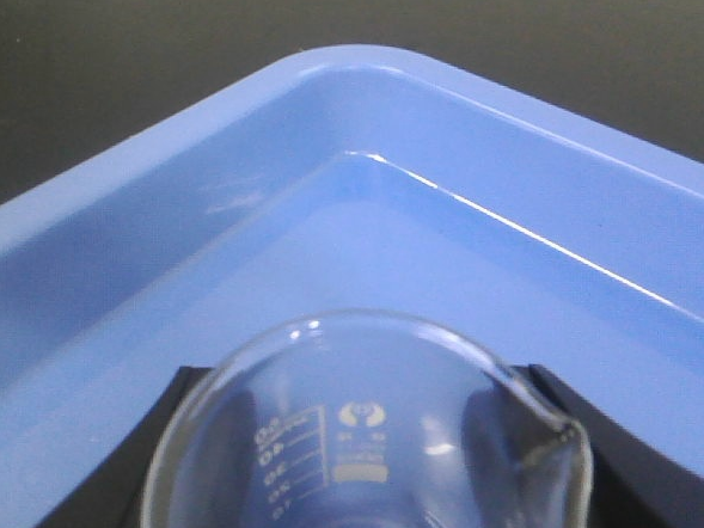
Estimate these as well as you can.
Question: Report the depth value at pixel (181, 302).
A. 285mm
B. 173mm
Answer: B. 173mm

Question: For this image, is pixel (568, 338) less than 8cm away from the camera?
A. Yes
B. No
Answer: B. No

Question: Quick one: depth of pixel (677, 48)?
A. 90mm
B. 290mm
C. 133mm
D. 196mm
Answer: B. 290mm

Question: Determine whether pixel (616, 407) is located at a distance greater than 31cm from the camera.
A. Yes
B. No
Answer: B. No

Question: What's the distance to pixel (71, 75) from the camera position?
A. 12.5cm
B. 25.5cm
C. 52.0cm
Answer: B. 25.5cm

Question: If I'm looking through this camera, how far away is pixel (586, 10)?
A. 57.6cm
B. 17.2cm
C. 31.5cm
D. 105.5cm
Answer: C. 31.5cm

